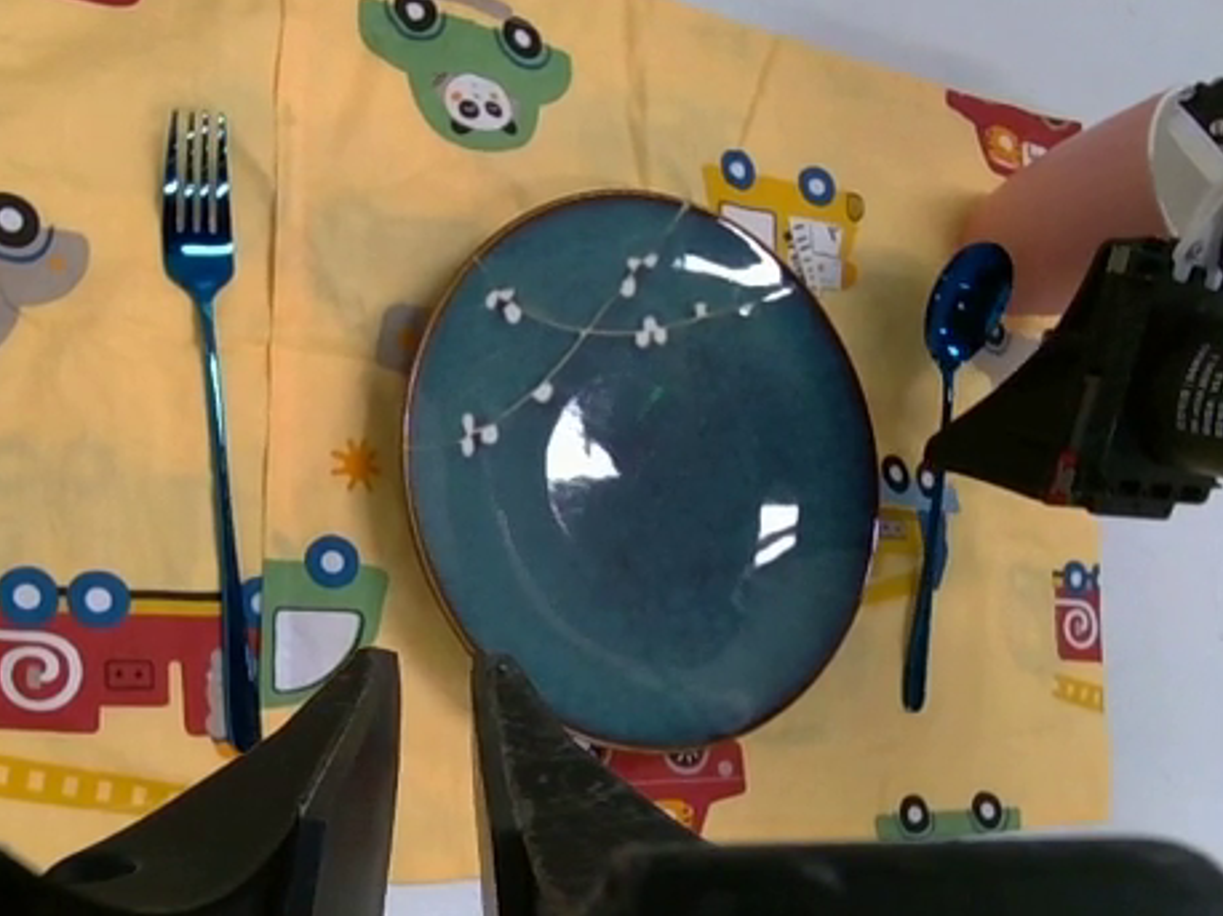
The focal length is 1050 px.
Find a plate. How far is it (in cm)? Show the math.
Position in the image: (642, 460)
Endpoints: (640, 193), (640, 746)
Apparent size = 746 - 193 = 553 px
Real size ≈ 21.2 cm
Distance = focal length · real size / apparent size = 1050 · 21.2 / 553 = 40.3 cm
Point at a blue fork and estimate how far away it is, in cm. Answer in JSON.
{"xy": [198, 241], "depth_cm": 35.2}
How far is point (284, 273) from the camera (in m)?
0.367
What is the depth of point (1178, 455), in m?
0.366
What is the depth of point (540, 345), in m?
0.395
